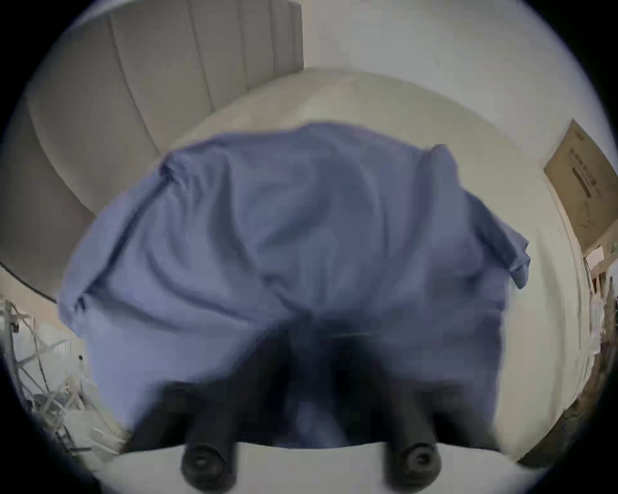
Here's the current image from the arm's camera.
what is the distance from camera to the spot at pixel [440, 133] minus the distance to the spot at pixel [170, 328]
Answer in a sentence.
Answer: It's 130mm farther away.
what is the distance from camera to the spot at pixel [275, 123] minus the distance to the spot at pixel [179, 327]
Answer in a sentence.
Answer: It's 119mm farther away.
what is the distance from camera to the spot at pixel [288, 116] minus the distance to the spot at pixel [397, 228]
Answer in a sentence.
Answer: It's 111mm farther away.
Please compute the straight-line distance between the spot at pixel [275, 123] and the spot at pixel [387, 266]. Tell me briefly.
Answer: 256mm or so.
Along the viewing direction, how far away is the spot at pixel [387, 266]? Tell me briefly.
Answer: About 124mm.
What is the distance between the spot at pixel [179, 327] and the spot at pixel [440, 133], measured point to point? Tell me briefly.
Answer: Roughly 473mm.
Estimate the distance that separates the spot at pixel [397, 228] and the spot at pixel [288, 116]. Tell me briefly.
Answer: 250mm or so.
